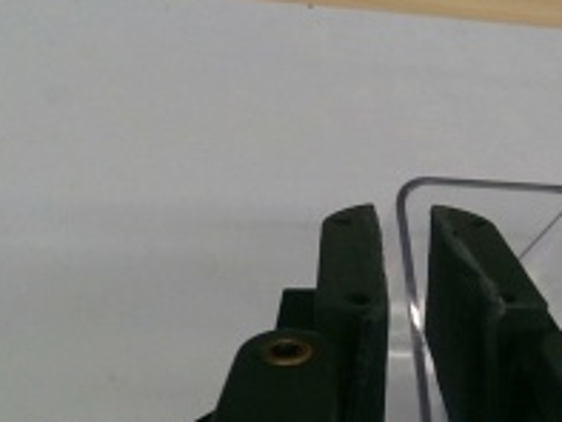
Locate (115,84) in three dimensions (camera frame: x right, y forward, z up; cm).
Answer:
(-6.5, 26.3, 5.1)

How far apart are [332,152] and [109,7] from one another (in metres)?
0.117

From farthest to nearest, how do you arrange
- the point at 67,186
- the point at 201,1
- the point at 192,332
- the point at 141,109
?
the point at 201,1 > the point at 141,109 > the point at 67,186 > the point at 192,332

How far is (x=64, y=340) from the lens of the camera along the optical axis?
0.207 metres

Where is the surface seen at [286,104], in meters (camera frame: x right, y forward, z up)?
(0.003, 0.268, 0.045)

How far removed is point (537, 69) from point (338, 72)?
0.332 ft

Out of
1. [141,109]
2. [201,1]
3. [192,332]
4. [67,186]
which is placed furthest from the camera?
[201,1]

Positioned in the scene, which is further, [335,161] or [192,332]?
[335,161]

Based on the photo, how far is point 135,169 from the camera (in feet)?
0.800

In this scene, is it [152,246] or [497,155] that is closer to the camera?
[152,246]

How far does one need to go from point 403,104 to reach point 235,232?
99 mm

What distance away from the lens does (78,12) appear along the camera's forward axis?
0.281m

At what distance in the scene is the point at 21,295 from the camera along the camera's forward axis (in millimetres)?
214

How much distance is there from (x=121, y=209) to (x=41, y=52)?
3.19 inches

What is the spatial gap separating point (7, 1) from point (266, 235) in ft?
0.497

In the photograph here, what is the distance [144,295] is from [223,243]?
0.033m

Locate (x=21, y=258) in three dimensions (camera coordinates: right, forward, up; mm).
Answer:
(-87, 221, -16)

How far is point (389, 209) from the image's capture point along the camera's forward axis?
246 millimetres

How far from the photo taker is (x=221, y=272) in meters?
0.225

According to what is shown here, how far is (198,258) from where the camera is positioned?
0.744ft

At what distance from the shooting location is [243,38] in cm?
28.4

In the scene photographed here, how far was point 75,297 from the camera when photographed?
215mm

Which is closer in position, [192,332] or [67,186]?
[192,332]
